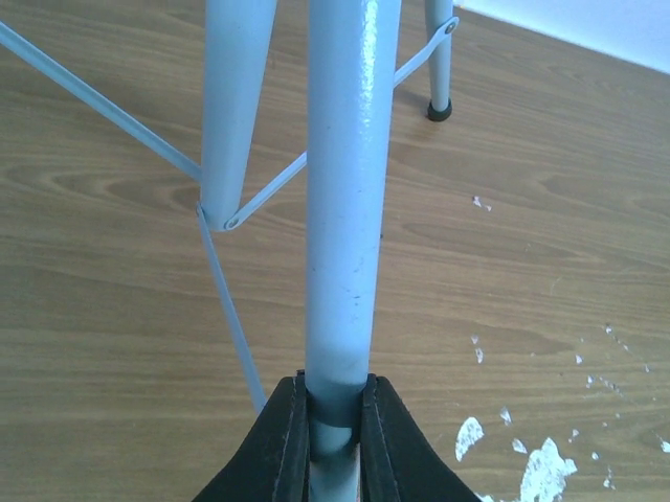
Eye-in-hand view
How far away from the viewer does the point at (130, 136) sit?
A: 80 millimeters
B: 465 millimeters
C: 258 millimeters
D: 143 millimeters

C

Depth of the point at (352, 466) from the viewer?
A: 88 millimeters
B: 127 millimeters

A

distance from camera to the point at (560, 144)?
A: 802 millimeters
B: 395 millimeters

B

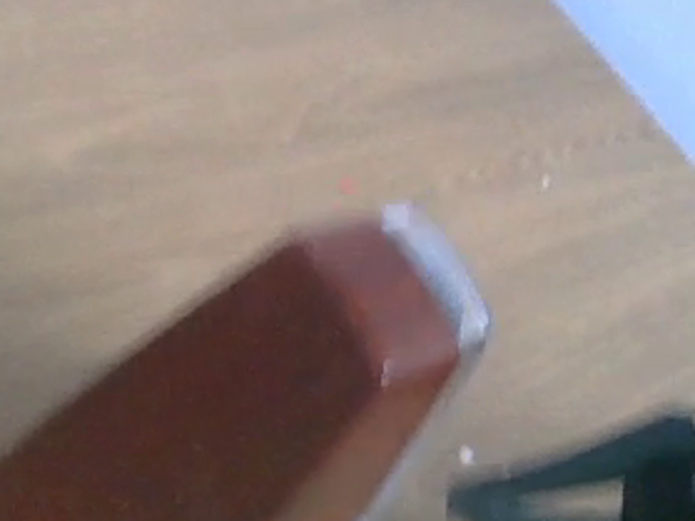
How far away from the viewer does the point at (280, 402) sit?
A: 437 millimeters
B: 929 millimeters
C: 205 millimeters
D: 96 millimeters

C

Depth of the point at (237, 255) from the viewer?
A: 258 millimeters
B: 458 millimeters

B

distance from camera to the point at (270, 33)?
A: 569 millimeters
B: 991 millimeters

A

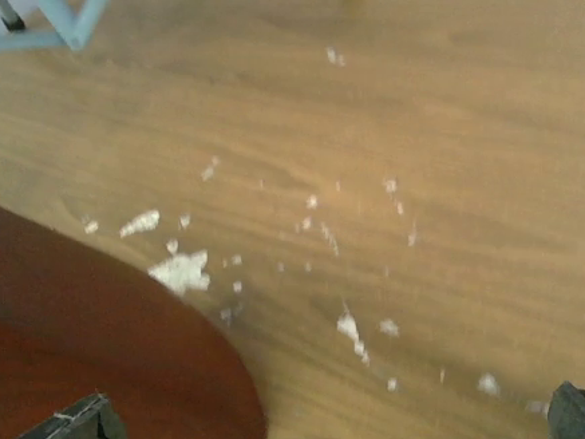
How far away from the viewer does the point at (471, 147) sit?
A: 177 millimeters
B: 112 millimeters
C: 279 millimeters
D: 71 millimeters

C

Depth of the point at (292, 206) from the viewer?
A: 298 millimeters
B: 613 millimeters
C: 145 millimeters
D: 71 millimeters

A

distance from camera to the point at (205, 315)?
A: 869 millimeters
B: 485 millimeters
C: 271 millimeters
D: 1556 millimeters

C

